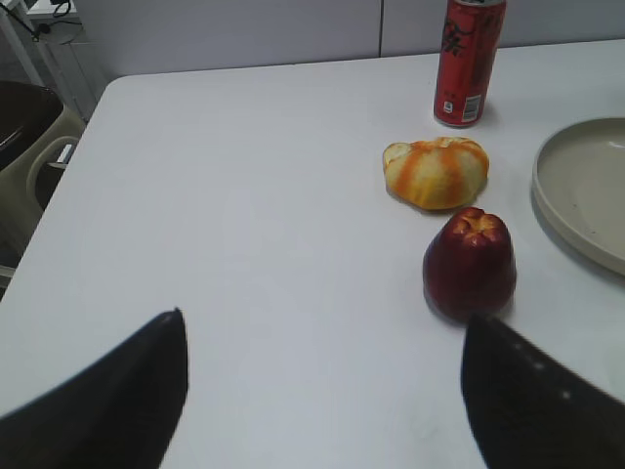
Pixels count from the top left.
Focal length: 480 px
If you covered the half of the photo that doesn't show the apple, which half would stay visible, left or right? Right
From the camera's view, to sweep the apple away from the gripper, do you sweep to the left? No
